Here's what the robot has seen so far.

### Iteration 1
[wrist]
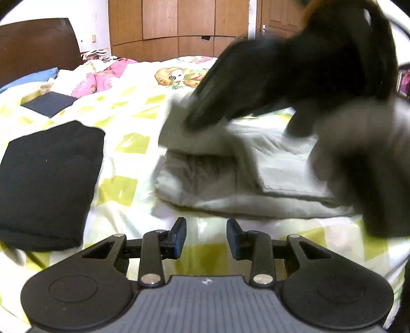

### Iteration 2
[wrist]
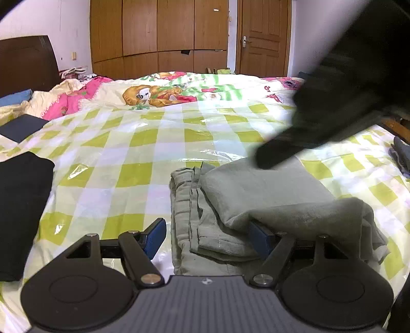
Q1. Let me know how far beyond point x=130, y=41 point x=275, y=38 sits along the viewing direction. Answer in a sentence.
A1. The extra depth of point x=275, y=38 over point x=130, y=41 is 54.7cm.

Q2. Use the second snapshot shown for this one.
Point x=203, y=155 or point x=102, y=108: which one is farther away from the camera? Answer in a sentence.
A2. Of point x=203, y=155 and point x=102, y=108, the one with the larger depth is point x=102, y=108.

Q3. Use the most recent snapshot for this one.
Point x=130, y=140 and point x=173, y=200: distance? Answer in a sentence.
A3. The vector from point x=130, y=140 to point x=173, y=200 has a length of 19.8cm.

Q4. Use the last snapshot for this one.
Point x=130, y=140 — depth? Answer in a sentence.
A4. The estimated depth of point x=130, y=140 from the camera is 36.3cm.

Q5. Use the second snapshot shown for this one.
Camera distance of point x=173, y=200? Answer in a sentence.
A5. Point x=173, y=200 lies at roughly 24.0cm from the camera.

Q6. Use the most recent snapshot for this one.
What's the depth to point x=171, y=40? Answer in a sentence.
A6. The estimated depth of point x=171, y=40 from the camera is 171.1cm.

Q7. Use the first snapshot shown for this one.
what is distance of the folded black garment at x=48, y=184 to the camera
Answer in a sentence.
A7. The depth of the folded black garment at x=48, y=184 is 18.7cm.

